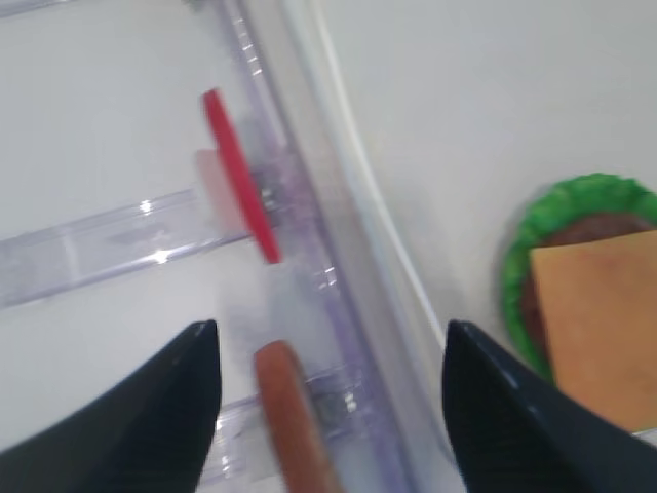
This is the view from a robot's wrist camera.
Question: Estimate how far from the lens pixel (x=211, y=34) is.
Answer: 27.7 cm

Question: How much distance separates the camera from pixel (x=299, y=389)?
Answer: 18.3 cm

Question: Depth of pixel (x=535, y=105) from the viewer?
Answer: 28.9 cm

